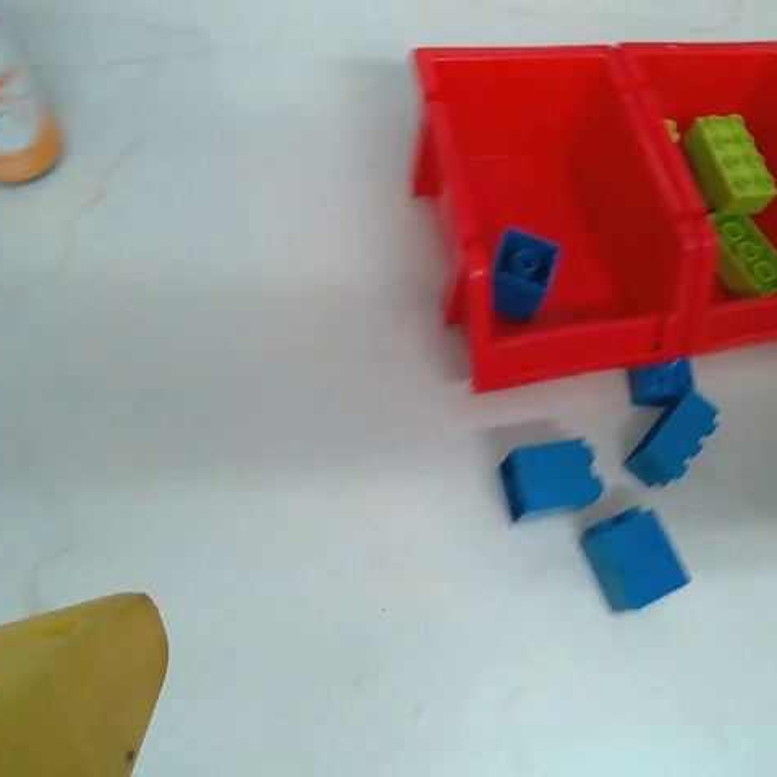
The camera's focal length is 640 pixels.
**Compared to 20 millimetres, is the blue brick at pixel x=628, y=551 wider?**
yep

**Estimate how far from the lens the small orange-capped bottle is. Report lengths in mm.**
322

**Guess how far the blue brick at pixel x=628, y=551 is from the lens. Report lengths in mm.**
302

